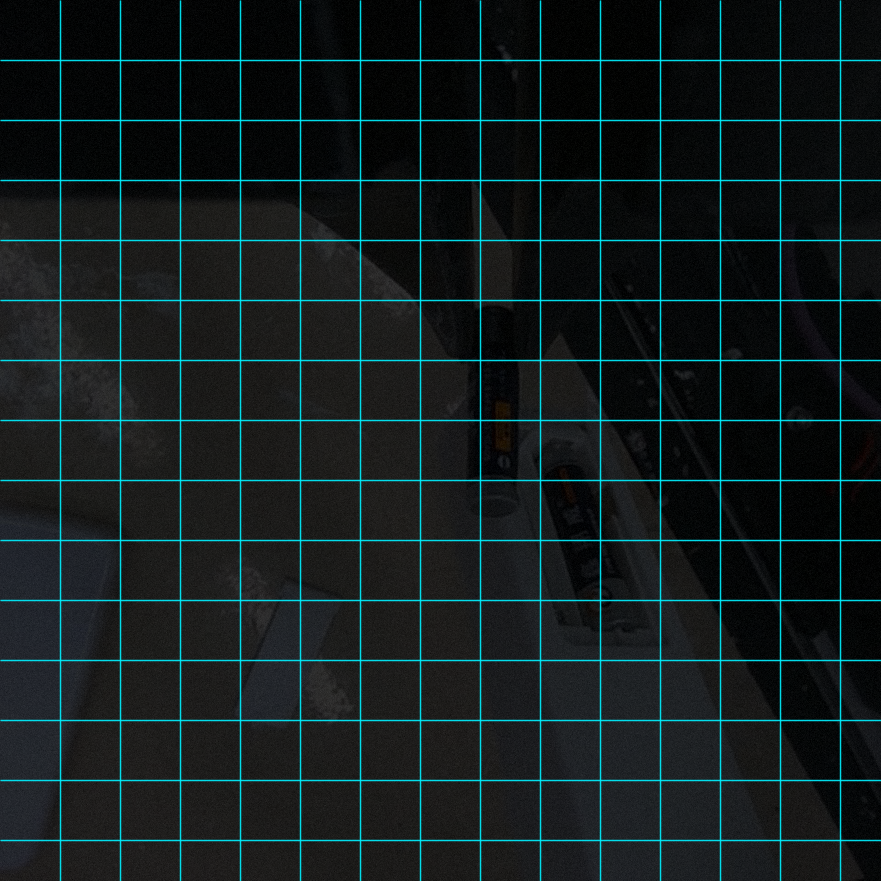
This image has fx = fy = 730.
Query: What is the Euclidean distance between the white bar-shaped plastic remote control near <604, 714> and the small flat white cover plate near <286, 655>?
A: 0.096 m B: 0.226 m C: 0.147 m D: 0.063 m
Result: B: 0.226 m
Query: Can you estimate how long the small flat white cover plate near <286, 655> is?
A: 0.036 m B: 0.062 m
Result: B: 0.062 m
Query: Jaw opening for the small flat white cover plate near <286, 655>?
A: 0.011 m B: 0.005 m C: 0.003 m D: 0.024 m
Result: D: 0.024 m
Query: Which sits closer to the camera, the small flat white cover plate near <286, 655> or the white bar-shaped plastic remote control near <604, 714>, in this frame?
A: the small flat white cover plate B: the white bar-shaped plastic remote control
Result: B: the white bar-shaped plastic remote control
